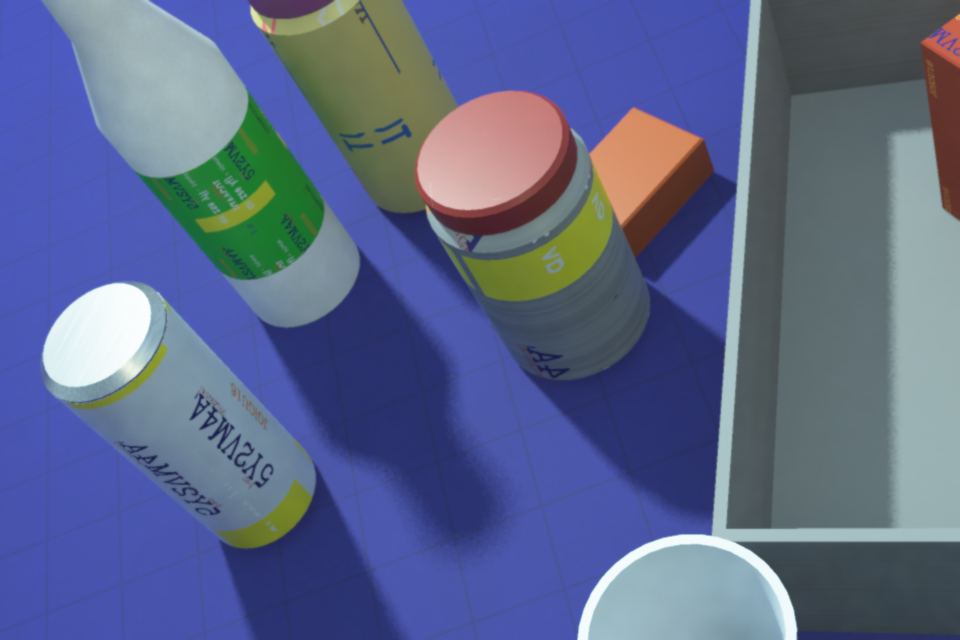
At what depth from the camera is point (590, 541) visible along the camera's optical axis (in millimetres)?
525

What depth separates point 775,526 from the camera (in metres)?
0.498

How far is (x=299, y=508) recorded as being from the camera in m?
0.571

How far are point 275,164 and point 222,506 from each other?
0.493ft

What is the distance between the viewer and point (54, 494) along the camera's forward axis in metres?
0.639

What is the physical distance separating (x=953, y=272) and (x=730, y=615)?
18.0 centimetres

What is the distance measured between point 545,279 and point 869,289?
0.137 metres

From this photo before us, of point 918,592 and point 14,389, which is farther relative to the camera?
point 14,389

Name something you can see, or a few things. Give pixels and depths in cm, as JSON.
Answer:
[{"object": "can", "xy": [178, 414], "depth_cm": 50.0}, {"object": "jar", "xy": [533, 234], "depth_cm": 49.1}]

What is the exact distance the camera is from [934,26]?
565mm

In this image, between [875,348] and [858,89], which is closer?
[875,348]

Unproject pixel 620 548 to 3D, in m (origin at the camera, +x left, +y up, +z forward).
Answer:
(-0.055, -0.089, 0.518)

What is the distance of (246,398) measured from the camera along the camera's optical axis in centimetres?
53.8

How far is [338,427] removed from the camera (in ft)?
1.972

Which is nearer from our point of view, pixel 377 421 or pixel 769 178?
pixel 769 178

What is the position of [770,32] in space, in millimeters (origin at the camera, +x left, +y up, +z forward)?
(-124, 123, 569)

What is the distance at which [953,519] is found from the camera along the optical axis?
18.72 inches

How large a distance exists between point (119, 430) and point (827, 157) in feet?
1.052
